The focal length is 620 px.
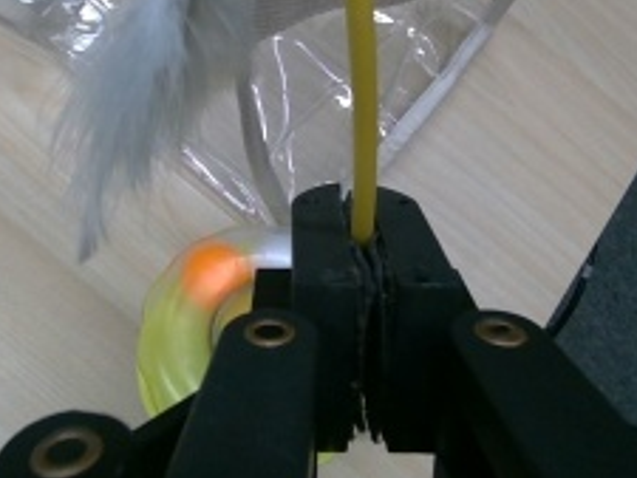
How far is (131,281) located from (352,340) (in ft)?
0.794

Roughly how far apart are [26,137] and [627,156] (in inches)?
13.67

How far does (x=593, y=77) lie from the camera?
1.276 feet

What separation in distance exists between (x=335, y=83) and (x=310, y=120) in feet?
0.093

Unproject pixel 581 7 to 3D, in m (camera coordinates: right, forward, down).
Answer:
(0.173, 0.399, -0.153)

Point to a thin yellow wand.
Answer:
[358,29]

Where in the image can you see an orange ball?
(210, 270)

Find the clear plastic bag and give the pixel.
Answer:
(434, 15)

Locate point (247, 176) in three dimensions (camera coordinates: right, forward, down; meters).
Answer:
(-0.038, 0.324, -0.033)

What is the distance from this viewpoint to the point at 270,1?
0.573 ft

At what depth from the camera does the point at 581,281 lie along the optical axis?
1.059 metres

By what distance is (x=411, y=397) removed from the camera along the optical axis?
82mm

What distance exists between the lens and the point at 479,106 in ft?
1.204

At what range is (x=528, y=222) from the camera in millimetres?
358

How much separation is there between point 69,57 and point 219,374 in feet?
0.996

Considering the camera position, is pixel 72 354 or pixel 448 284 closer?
pixel 448 284

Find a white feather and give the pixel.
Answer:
(142, 72)

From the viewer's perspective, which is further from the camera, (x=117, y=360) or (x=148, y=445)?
(x=117, y=360)

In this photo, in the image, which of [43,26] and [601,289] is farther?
[601,289]

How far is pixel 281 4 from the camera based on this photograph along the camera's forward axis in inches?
7.11

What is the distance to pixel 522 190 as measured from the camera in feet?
1.186
